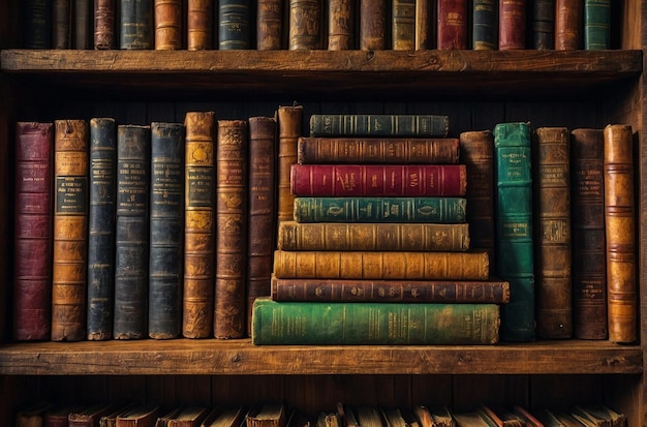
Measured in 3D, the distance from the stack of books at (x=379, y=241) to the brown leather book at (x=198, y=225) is 195 millimetres.
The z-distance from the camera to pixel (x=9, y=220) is 1006 millimetres.
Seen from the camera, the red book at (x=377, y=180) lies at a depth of 977 millimetres.
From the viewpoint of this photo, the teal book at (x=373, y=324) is 959 millimetres away.
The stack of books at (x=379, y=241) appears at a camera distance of 967 millimetres.
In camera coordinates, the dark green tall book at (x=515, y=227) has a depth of 996 millimetres.
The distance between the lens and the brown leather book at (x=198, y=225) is 1000 millimetres.
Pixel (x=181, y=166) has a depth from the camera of 1007 millimetres.
